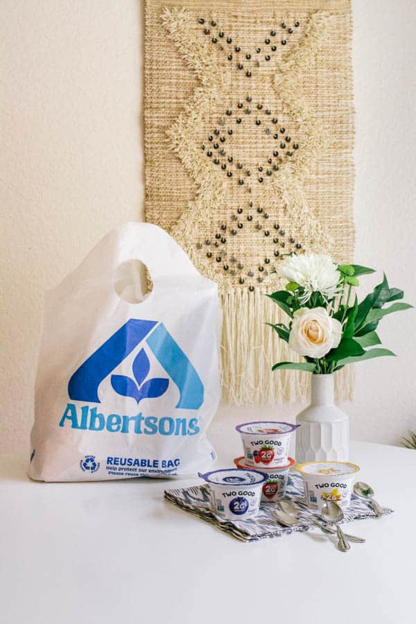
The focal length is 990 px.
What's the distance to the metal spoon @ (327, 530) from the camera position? 1.24 metres
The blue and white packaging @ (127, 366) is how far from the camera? 1.51 metres
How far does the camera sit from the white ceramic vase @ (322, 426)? 1.47 metres
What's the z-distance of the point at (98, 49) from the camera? 1.92 metres
